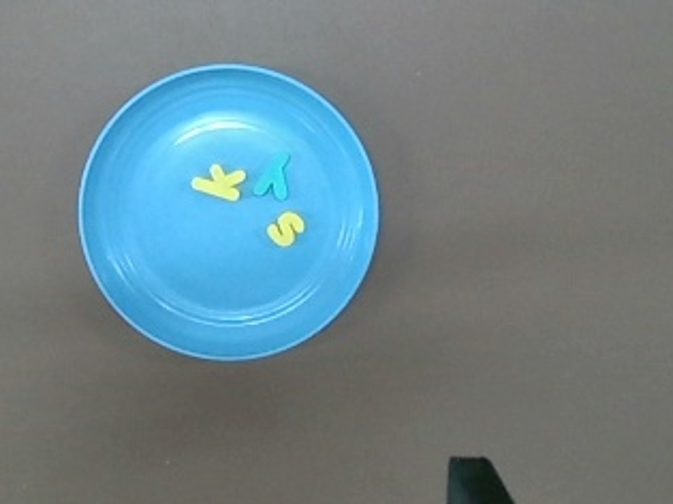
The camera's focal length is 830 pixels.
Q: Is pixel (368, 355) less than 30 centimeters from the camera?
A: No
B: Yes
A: A
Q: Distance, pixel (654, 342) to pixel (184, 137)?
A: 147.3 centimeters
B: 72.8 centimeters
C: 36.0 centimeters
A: C
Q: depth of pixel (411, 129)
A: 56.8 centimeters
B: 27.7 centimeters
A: A
